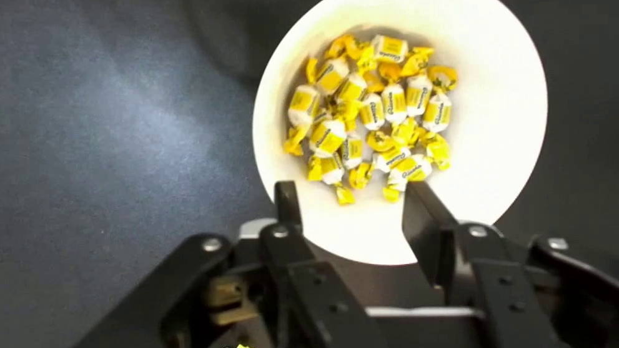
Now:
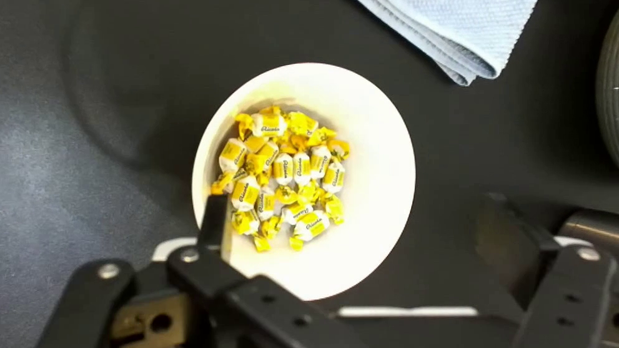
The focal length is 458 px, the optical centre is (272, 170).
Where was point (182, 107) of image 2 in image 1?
[248, 44]
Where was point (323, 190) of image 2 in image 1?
[424, 130]
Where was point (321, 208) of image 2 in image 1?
[422, 151]
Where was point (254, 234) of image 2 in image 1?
[337, 184]
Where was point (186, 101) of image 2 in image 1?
[252, 37]
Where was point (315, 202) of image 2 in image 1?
[413, 144]
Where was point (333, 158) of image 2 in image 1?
[435, 89]
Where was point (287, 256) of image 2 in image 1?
[379, 208]
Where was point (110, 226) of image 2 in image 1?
[186, 182]
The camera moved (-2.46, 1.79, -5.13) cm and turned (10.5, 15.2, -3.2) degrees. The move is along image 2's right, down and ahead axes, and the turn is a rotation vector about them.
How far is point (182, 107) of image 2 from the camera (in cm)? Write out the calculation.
Same point in image 1: (248, 44)
Lens distortion: small
Without the rotation = (248, 44) rotated by (-10.5, -15.2, 3.2) degrees = (129, 123)
Parallax in x = 129 - 182 = -53 px
Pixels from centre = 129 - 272 = -143 px
Depth = (focal length * move right - pixels from centre * move ahead) / parallax = (458 * (-2.46) - (-143) * (-5.13)) / (-53) = (-1126.68 - 733.59) / (-53) = -1860.27 / (-53) = 35.1 cm
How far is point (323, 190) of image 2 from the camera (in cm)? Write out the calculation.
Same point in image 1: (424, 130)
Lens distortion: small
Without the rotation = (424, 130) rotated by (-10.5, -15.2, 3.2) degrees = (297, 219)
Parallax in y = 219 - 190 = 29 px
Pixels from centre = 219 - 170 = 49 px
Depth = (focal length * move down - pixels from centre * move ahead) / parallax = (458 * 1.79 - 49 * (-5.13)) / 29 = (819.82 - (-251.37)) / 29 = 1071.19 / 29 = 36.9 cm
